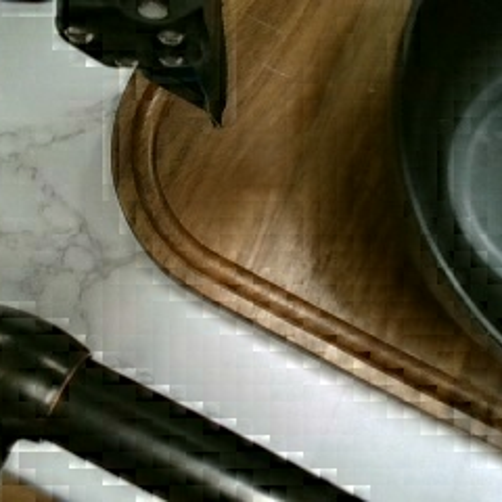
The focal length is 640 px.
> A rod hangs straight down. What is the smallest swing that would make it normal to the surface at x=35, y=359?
23°
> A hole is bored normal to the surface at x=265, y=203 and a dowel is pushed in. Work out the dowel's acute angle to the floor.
88°
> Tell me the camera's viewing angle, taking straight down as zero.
9°
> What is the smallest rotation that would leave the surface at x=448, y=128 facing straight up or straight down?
34°
